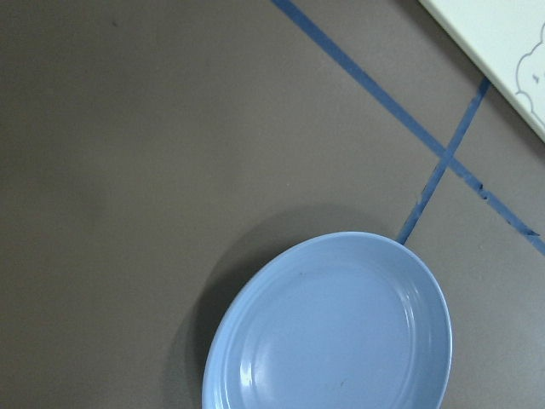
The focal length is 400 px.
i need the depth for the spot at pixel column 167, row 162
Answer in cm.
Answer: 24.8 centimeters.
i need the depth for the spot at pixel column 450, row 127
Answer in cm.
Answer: 33.2 centimeters.
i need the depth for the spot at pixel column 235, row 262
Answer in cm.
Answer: 27.0 centimeters.
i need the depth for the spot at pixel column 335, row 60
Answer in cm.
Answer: 28.7 centimeters.
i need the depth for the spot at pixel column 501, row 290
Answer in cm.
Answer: 37.1 centimeters.
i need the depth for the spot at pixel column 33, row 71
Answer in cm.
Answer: 21.8 centimeters.
